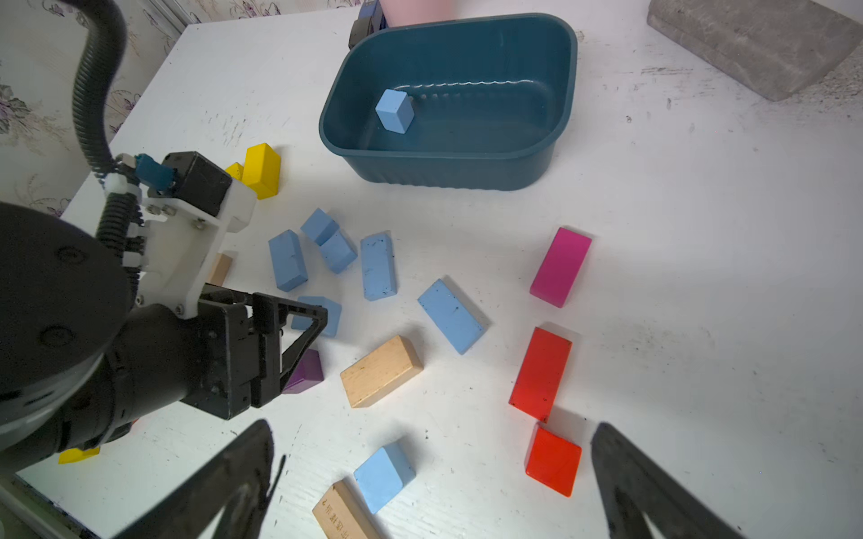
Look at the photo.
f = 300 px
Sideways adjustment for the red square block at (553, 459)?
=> right by 3.0 centimeters
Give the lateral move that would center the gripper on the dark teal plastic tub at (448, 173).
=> right by 1.3 centimeters
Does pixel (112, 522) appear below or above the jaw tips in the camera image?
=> below
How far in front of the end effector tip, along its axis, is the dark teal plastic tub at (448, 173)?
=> around 23.5 centimeters
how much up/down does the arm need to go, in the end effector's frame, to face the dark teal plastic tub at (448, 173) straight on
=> up by 3.3 centimeters
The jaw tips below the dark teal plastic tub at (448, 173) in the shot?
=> yes
